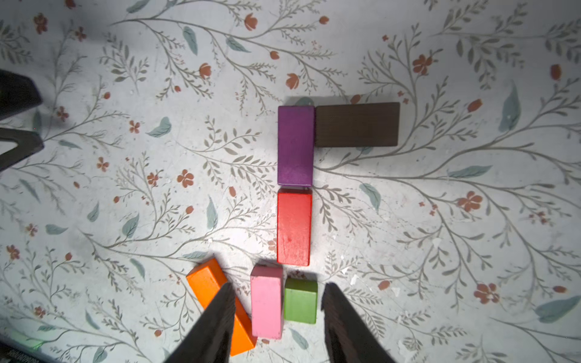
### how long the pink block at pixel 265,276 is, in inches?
2.6 inches

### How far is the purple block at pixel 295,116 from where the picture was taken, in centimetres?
15.7 centimetres

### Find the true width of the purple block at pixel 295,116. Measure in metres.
0.028 metres

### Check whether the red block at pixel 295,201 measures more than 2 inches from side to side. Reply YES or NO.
NO

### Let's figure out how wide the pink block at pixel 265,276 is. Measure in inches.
1.2 inches

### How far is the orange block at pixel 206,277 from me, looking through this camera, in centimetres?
19.3 centimetres

